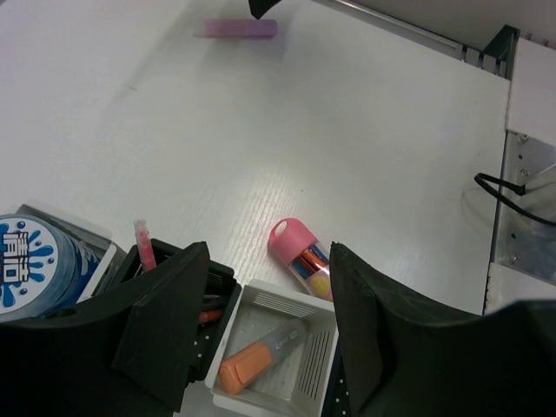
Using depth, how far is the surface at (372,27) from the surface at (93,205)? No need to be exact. 18 inches
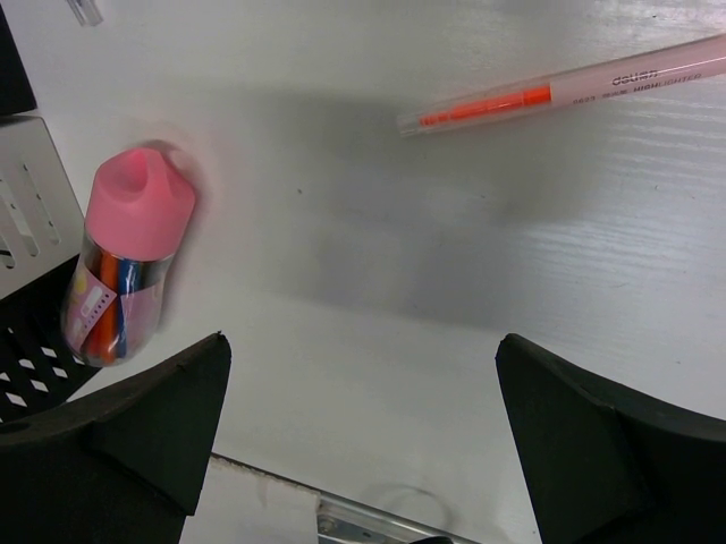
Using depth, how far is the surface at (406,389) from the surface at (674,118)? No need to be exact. 7 inches
